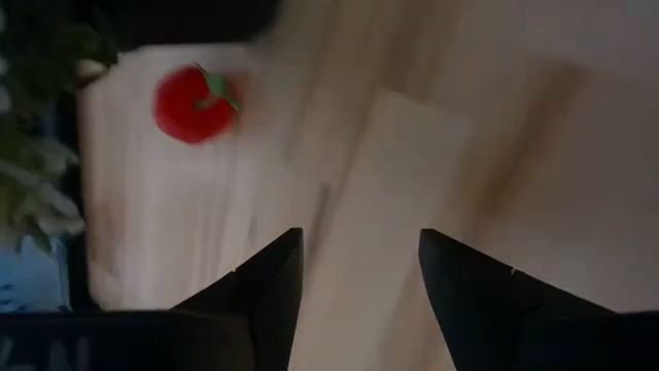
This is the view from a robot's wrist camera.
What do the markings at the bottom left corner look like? They look like pale, blurry lettering on a dark background.
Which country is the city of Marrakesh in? Morocco
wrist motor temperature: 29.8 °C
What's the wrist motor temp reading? The wrist motor temperature reads 29.8 °C.
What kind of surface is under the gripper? It's a light wood-look surface with darker brown streaks.
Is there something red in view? Yes, there is.
depth of point (x=642, y=24)
Give it in mm. 94 millimetres
